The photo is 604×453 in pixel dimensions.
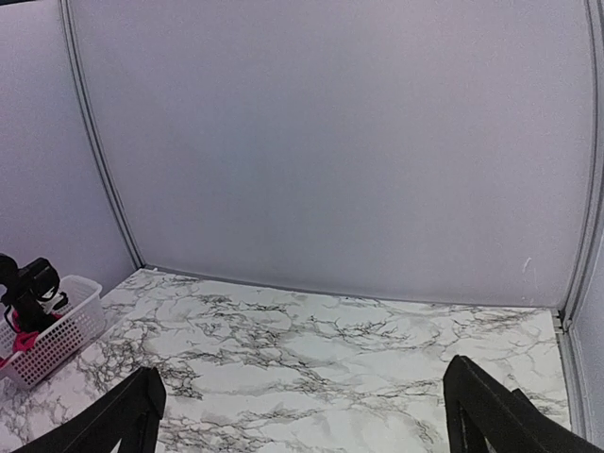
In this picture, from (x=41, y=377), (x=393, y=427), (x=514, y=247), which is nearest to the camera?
(x=393, y=427)

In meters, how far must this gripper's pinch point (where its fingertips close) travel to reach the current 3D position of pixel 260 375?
0.462

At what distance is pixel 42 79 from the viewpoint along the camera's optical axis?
27.11 inches

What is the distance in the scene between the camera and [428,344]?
488mm

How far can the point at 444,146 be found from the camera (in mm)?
468

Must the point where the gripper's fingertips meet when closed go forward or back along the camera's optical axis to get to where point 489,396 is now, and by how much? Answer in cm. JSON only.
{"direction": "back", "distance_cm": 2.8}

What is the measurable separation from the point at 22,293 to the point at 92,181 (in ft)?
1.595

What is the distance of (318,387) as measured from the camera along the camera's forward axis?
46.1 cm

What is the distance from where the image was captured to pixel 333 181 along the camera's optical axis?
58.5cm

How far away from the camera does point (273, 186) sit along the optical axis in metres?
0.648

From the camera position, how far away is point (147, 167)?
31.60 inches

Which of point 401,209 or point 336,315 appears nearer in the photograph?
point 401,209

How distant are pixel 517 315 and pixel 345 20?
1.926ft

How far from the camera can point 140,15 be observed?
23.75 inches

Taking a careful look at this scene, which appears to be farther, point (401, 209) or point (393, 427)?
point (401, 209)

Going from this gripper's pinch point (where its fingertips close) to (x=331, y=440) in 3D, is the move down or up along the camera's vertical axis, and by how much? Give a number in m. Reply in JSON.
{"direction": "down", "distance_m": 0.237}

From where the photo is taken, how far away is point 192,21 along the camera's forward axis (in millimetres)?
556

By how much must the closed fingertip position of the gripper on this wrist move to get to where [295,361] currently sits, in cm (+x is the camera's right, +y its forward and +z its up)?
(0.1, 42.7, -18.2)

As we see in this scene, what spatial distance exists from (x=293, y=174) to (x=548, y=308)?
569 mm

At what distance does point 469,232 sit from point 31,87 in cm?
114.0

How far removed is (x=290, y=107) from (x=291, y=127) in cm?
3.8

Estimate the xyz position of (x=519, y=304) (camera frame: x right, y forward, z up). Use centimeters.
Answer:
(43.1, 50.9, -15.3)

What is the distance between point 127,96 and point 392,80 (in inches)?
25.72

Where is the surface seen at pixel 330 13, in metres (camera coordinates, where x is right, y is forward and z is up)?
(0.059, 0.449, 0.340)

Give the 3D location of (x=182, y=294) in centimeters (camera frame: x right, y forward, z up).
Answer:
(-28.7, 78.9, -18.1)

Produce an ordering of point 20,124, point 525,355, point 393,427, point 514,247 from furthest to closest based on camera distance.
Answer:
1. point 20,124
2. point 514,247
3. point 525,355
4. point 393,427

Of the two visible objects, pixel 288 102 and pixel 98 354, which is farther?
pixel 98 354
